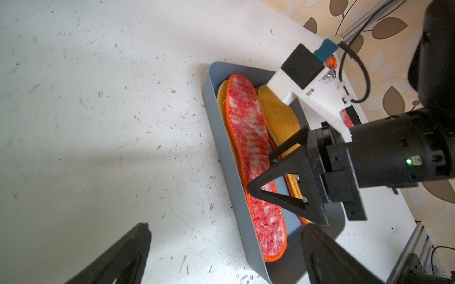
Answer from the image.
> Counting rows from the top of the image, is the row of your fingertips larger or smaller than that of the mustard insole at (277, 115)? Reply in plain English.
The row number is larger for the fingertips.
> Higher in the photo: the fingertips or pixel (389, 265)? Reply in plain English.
In the photo, the fingertips appear higher than pixel (389, 265).
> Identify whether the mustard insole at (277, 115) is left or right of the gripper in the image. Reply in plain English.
With the gripper as reference, the mustard insole at (277, 115) sits to the right.
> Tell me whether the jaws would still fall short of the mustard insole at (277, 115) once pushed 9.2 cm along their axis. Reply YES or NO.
YES
